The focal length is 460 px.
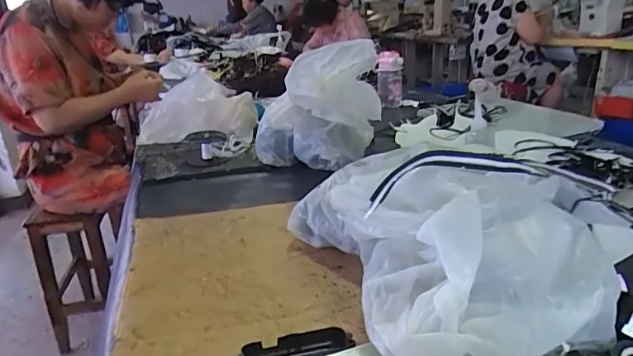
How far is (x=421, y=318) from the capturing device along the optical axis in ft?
1.228

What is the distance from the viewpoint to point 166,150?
44.73 inches

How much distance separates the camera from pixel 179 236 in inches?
28.73

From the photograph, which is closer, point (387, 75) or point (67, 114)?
point (67, 114)

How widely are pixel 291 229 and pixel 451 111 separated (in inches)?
31.45

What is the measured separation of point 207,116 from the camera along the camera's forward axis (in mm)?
1175

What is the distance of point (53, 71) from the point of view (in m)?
1.302

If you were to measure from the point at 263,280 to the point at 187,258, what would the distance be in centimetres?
13.1

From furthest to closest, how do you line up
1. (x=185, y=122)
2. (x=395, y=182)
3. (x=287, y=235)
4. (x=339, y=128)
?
(x=185, y=122) > (x=339, y=128) > (x=287, y=235) > (x=395, y=182)

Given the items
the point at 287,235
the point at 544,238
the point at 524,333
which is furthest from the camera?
the point at 287,235

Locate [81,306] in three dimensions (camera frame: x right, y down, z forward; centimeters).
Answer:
(-80.1, 43.8, 157.0)

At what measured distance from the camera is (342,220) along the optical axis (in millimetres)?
656

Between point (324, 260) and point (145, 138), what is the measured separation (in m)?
0.710

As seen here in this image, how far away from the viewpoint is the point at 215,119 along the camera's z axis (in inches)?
46.18

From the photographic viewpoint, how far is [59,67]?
1303mm

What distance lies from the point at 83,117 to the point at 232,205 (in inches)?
27.44

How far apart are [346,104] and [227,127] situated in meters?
0.344

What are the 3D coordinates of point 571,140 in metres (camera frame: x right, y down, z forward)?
(0.588, -0.087, 1.063)

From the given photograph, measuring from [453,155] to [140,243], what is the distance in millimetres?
485

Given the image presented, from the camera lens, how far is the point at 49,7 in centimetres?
135.4

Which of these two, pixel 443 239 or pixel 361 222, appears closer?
pixel 443 239

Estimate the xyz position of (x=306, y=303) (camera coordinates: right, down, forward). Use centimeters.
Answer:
(-1.3, 15.4, 56.8)

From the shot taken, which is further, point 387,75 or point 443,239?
point 387,75
